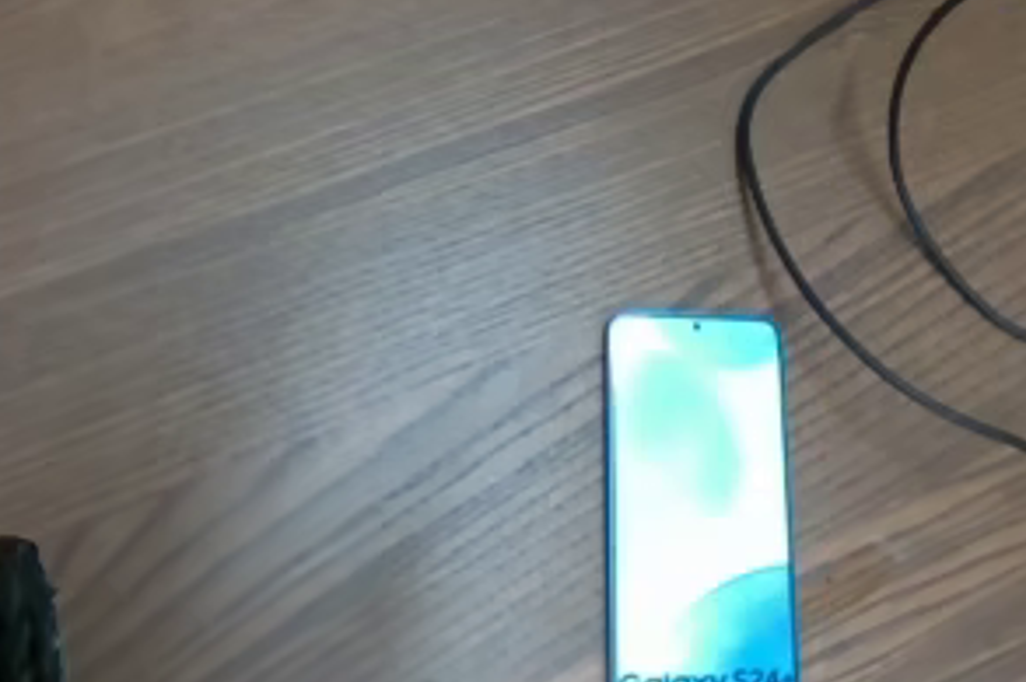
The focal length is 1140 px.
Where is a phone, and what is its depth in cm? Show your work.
Pixel: (702, 620)
Edges: (611, 517), (789, 517)
Size in pixels = 789 - 611 = 178 px
Physical size ≈ 7.4 cm
Depth = focal length * physical size / size in pixels = 1140 * 7.4 / 178 = 47.4 cm
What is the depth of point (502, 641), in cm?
43.2
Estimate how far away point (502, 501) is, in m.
0.447
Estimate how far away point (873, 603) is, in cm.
47.2
